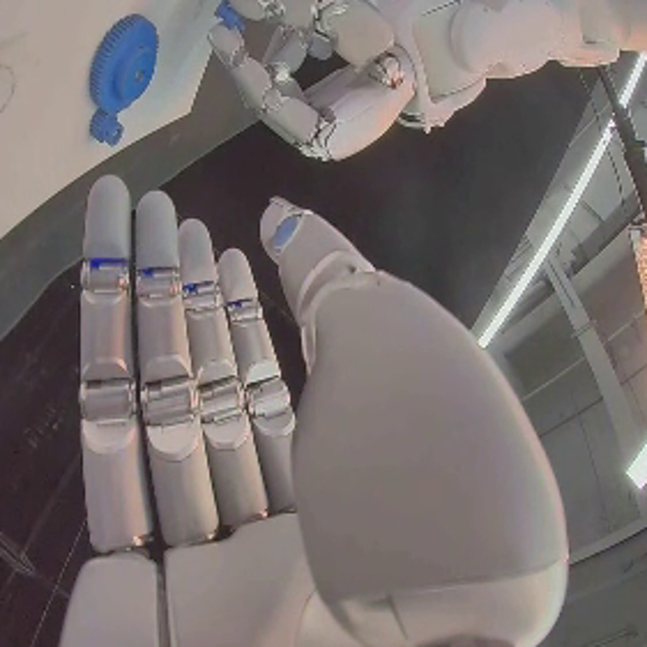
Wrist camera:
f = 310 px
* **viewer distance to point [595, 330]:** 1.52 metres
* **front-most of point [526, 109], point [579, 477]:** point [526, 109]
* **point [521, 143] depth estimate:** 0.90 metres
* **point [553, 392] camera depth:** 1.98 metres
